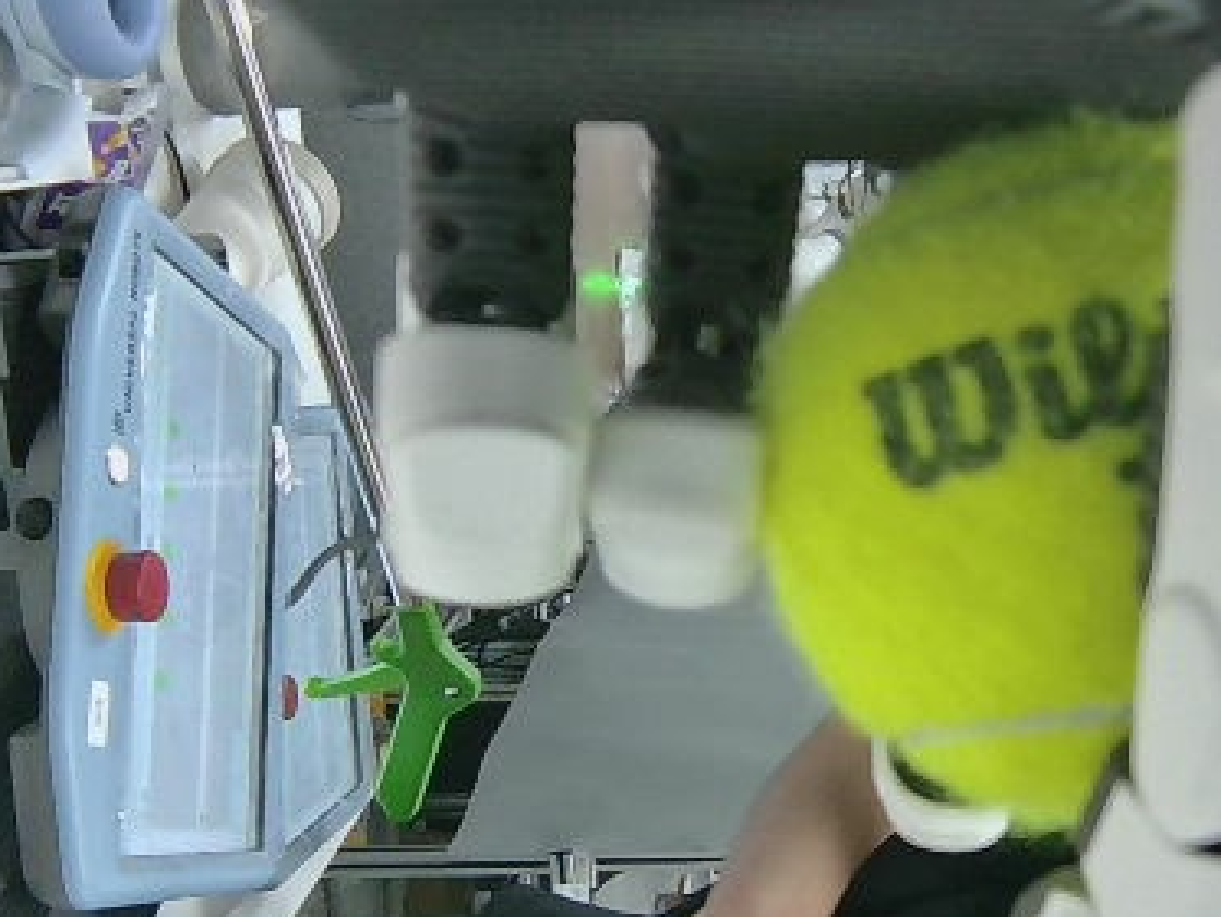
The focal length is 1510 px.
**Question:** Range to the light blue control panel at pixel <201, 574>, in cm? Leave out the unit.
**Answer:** 71

